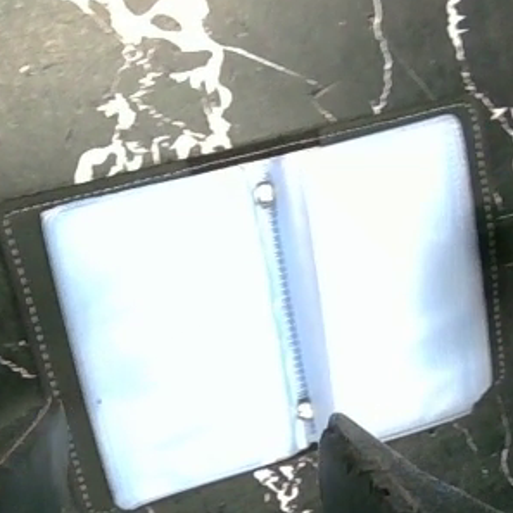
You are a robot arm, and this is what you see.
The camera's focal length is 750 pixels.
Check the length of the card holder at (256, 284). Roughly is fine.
15cm

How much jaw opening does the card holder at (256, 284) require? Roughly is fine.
10cm

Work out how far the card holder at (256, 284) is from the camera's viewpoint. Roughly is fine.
23cm

